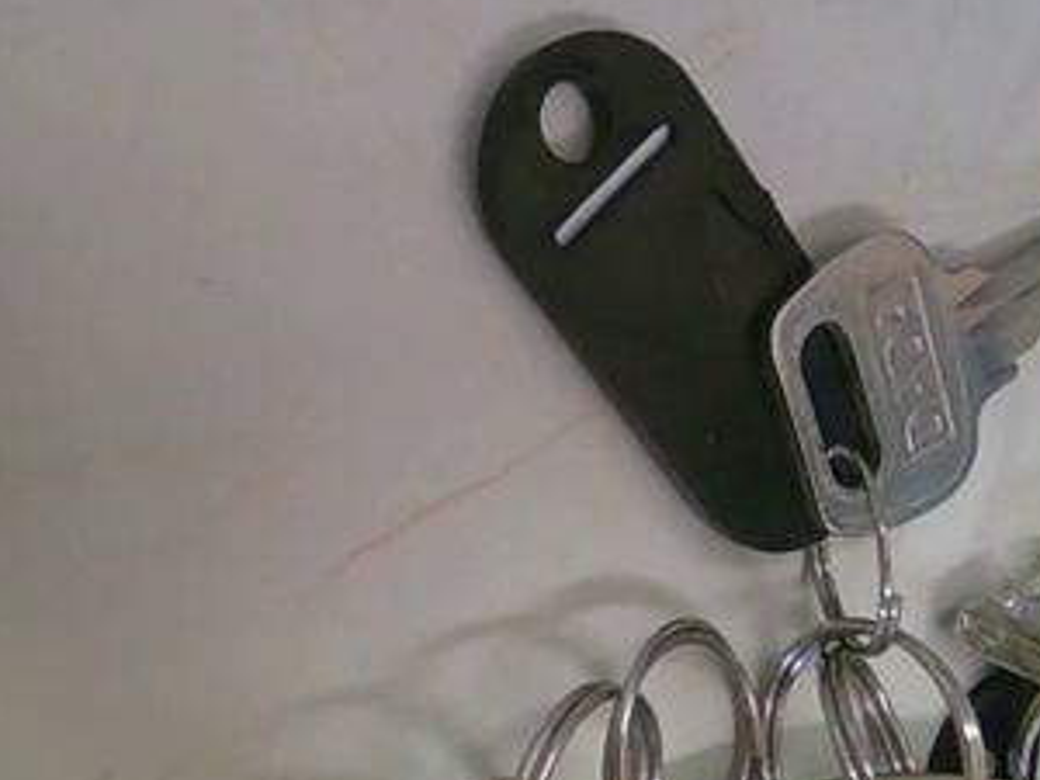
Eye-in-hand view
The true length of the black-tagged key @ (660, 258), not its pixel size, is 4 centimetres.
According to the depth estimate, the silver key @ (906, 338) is 12 centimetres from the camera.
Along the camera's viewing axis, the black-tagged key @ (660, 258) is 11 centimetres out.
